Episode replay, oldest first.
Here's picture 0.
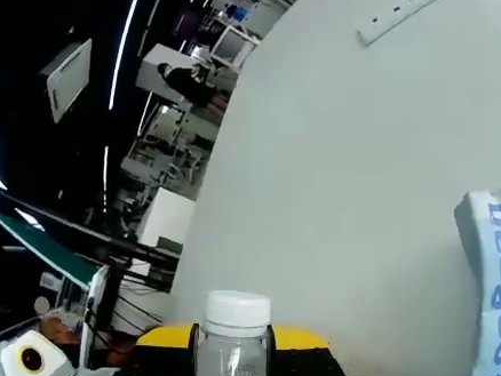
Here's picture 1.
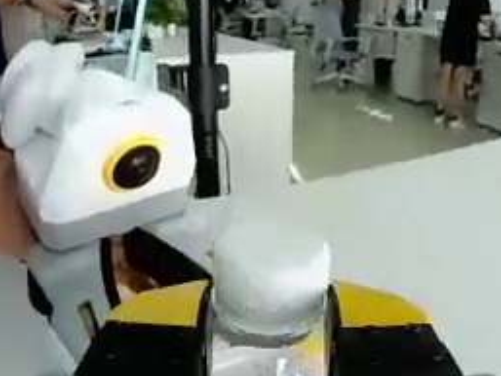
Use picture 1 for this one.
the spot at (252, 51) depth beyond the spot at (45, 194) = 1662 mm.
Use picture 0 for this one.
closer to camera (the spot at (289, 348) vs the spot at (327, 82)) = The spot at (289, 348).
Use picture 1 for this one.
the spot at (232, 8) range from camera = 5045 mm.
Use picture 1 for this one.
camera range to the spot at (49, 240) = 160 mm.
